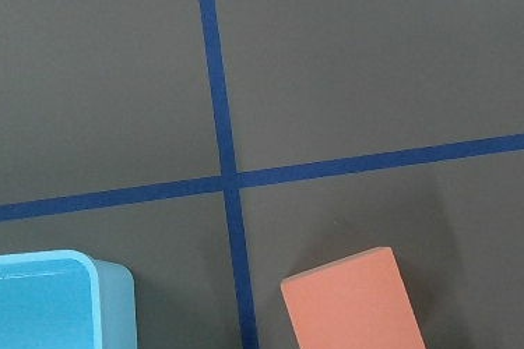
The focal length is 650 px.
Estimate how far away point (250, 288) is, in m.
0.40
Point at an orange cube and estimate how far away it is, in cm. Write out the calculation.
Pixel: (351, 316)
Opposite edges: (298, 338), (408, 301)
Size in the image = √((408 − 298)² + (338 − 301)²) = 116 px
True size ≈ 6.1 cm
Distance from the camera = focal length × true size ÷ size in the image = 650 × 6.1 ÷ 116 = 34.2 cm
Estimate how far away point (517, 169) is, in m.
0.41
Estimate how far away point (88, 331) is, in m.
0.40
